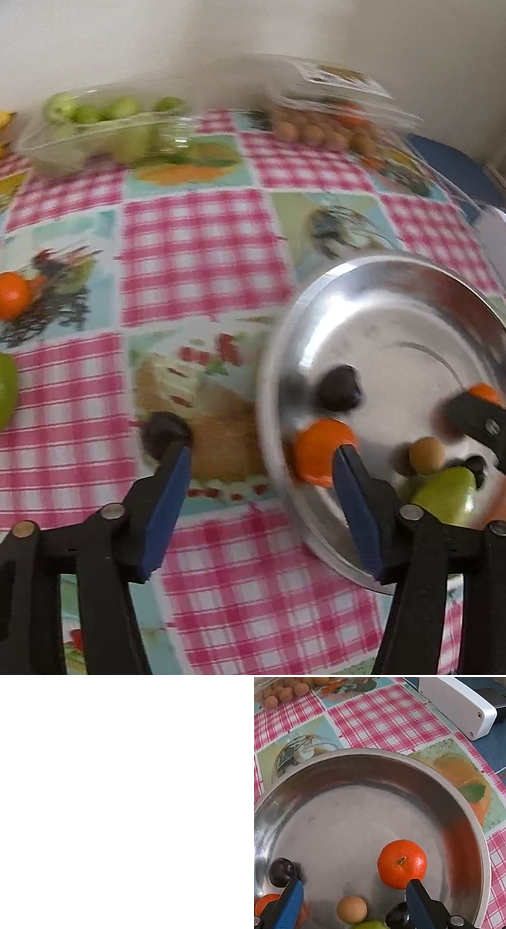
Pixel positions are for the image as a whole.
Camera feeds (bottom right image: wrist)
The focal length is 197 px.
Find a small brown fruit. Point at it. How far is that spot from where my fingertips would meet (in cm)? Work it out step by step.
Where the fingertips would meet: pixel (354, 885), depth ≈ 12.9 cm
Small brown fruit: pixel (351, 908), depth ≈ 15.4 cm
Ahead = object depth - fingertip depth = 15.4 - 12.9 = 2.5 cm
Right of the fingertips ≈ -0.2 cm
Down from the fingertips ≈ 2.7 cm
Total distance = sqrt(ahead^2 + right^2 + down^2) = sqrt(2.5^2 + (-0.2)^2 + 2.7^2) = 3.7 cm
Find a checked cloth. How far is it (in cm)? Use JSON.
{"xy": [380, 716], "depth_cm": 22.3}
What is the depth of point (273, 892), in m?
0.187
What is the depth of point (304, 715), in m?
0.251
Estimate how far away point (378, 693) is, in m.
0.235
